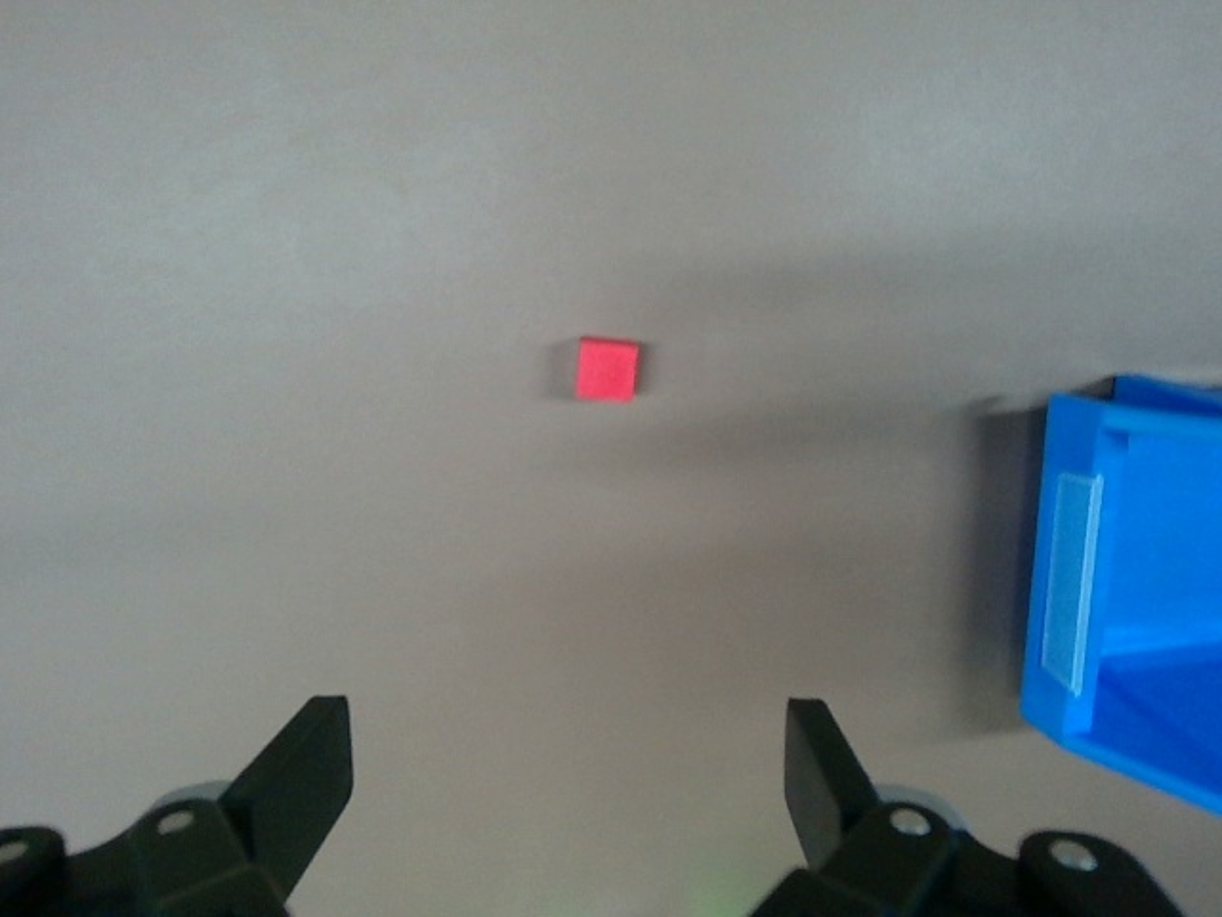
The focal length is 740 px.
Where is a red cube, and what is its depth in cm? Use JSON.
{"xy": [604, 362], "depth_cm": 45.4}
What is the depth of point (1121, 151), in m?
0.46
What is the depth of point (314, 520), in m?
0.50
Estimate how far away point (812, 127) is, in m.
0.45
